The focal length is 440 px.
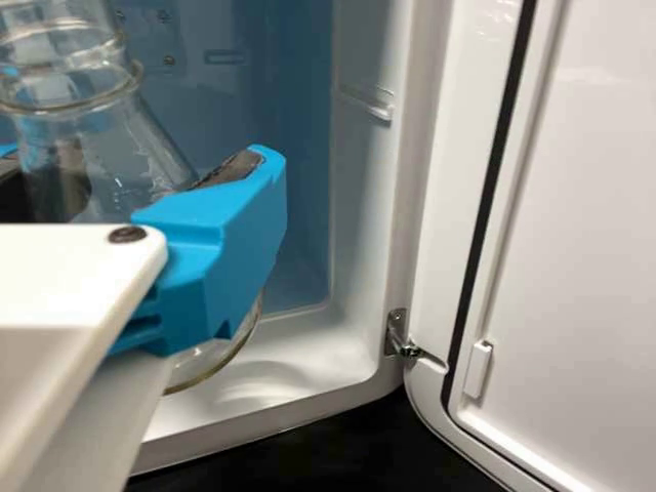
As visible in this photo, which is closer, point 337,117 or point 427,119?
point 427,119

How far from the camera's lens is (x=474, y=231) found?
0.204 meters

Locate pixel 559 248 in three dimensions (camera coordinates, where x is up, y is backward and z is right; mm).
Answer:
(-1, -184, 96)

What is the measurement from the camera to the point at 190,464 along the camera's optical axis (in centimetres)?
25.8

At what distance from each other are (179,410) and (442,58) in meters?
0.230

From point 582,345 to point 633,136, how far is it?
88 millimetres

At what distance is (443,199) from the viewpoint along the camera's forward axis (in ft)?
0.690

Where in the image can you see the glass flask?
(77, 123)

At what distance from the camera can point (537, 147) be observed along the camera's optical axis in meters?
0.177

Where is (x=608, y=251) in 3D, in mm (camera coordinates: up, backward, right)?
(-2, -171, 108)

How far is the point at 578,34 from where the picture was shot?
15.5 centimetres

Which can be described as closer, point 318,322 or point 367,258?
point 367,258

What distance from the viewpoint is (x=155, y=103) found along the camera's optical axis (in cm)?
34.8

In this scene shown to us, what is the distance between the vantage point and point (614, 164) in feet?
0.526

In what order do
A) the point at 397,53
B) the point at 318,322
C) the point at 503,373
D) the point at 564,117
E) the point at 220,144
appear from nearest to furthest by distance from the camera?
the point at 564,117 → the point at 397,53 → the point at 503,373 → the point at 318,322 → the point at 220,144

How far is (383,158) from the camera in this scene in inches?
8.64

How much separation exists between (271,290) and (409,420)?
14.0cm

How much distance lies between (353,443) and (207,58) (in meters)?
0.291
